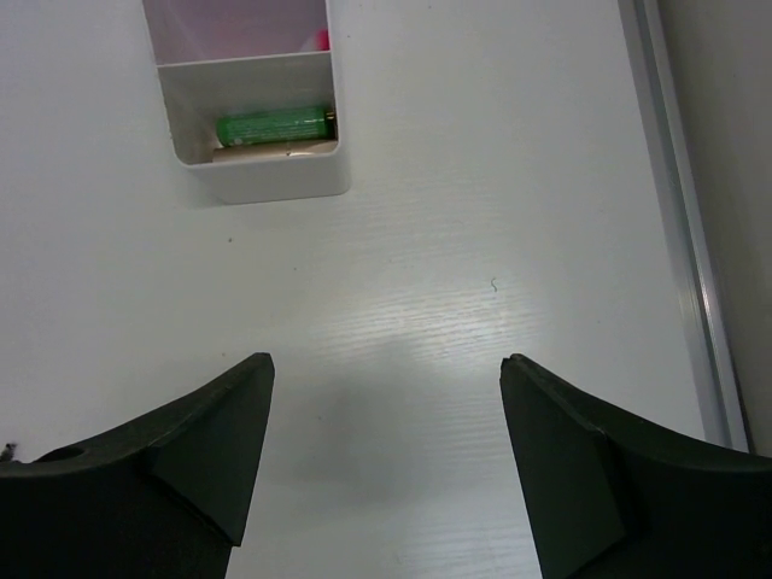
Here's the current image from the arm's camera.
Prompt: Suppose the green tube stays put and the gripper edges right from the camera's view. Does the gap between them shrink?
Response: no

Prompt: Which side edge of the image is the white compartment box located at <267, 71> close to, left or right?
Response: left

